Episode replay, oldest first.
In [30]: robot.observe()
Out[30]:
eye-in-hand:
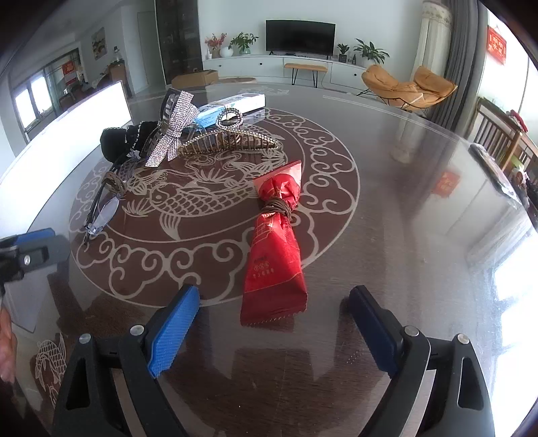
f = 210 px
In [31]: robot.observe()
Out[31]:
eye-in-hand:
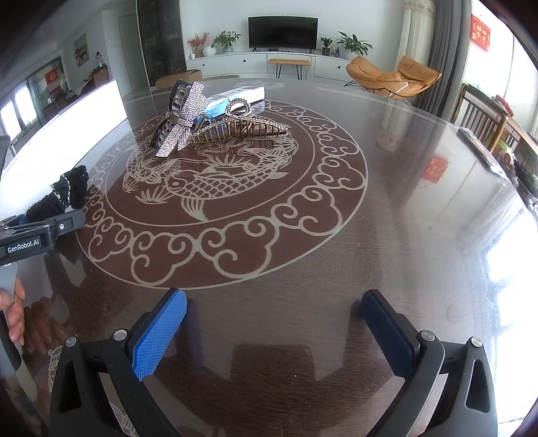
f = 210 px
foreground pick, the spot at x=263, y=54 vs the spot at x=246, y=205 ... spot at x=246, y=205
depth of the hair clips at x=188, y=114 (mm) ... 172
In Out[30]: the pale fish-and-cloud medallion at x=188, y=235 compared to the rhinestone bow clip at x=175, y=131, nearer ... pale fish-and-cloud medallion
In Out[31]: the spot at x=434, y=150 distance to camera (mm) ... 232
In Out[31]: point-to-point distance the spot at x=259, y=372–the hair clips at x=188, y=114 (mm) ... 222
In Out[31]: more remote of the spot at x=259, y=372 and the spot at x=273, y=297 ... spot at x=273, y=297
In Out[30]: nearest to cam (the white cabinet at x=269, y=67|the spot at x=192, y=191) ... spot at x=192, y=191
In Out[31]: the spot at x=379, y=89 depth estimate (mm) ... 1233
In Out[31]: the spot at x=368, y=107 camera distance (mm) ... 310
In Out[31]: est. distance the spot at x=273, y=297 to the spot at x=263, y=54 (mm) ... 2861
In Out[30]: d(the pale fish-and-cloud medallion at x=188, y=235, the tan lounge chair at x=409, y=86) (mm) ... 1823
